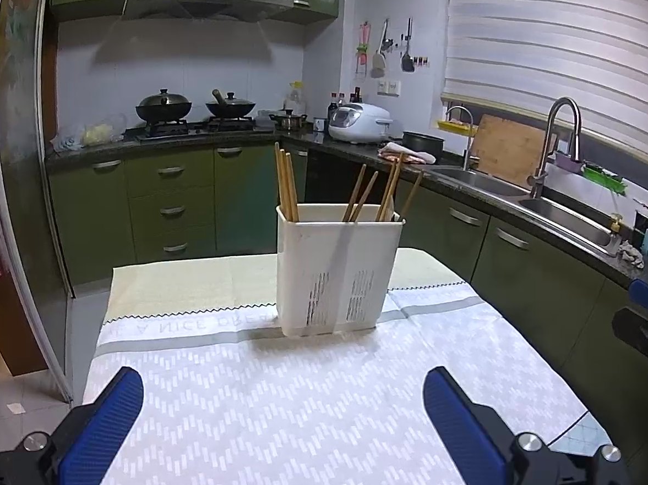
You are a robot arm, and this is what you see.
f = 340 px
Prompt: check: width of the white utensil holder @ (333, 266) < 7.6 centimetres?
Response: No.

